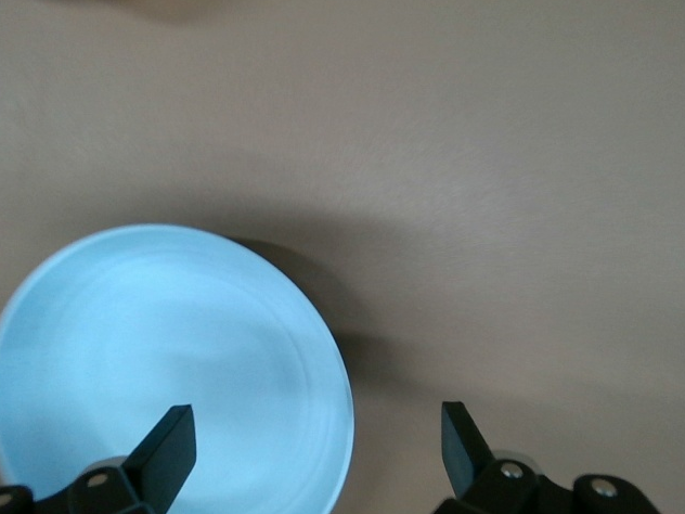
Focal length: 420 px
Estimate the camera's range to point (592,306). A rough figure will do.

24 cm

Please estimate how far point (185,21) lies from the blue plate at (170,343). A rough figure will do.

18 cm

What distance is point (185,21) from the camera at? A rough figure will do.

23 cm

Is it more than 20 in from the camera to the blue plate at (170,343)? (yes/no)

no

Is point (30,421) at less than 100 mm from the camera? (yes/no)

no

